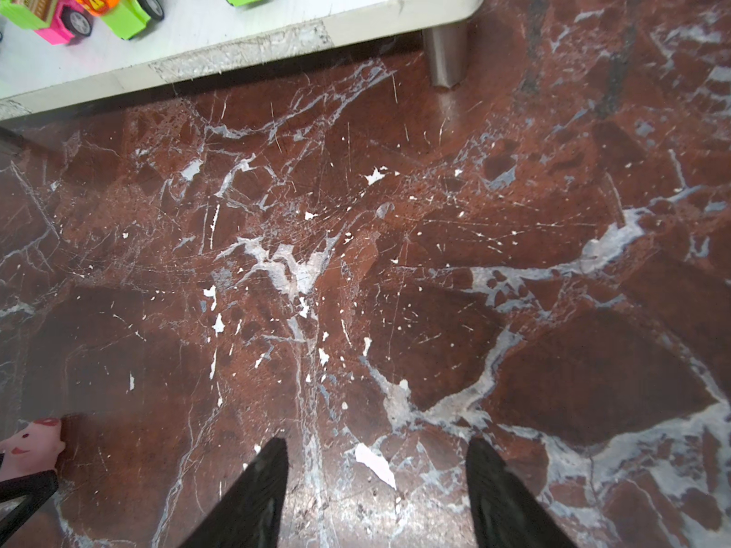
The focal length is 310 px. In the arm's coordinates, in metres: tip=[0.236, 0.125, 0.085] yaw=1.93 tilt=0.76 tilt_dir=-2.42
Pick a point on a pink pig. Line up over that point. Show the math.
Pink pig: at (32, 450)
Going straight down, the gripper lands at: (415, 410)
Error right in the picture ≈ -0.269 m
Error up in the picture ≈ -0.033 m
Picture right, in the arm's axes = (cos(yaw), sin(yaw)) = (cos(1.93), sin(1.93)) = (-0.352, 0.936)
Picture up, in the arm's axes = (-sin(yaw), cos(yaw)) = (-0.936, -0.352)
Move = error right × picture right + error up × picture up = -0.269 × (-0.352, 0.936) + (-0.033) × (-0.936, -0.352) = (0.126, -0.240) m
Goal = tip + move = (0.236, 0.125) + (0.126, -0.240) = (0.362, -0.115) m
Distance to move = √(0.126² + (-0.240)²) = 0.271 m
Lined up already (within 0.02 m)? 0.271 ≥ 0.02, so no
